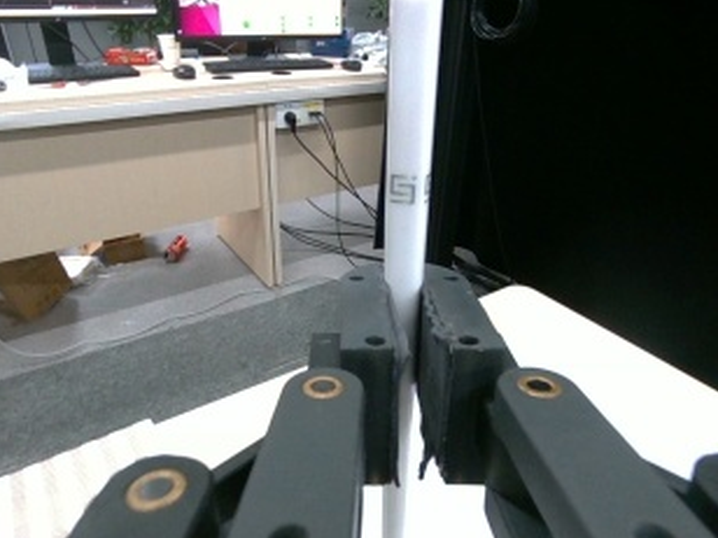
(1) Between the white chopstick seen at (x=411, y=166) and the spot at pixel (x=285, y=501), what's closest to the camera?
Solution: the spot at pixel (x=285, y=501)
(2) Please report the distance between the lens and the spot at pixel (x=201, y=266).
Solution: 6.7 feet
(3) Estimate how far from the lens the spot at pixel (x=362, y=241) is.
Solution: 7.5 feet
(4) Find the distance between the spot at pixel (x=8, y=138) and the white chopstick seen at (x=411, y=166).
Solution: 4.9 feet
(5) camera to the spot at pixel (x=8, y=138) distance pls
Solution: 4.1 feet
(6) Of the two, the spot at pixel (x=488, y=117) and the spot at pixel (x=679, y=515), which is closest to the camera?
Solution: the spot at pixel (x=679, y=515)
